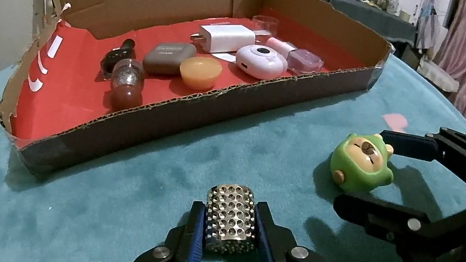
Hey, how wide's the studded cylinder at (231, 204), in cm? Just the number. 2.3
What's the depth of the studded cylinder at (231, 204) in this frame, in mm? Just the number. 107
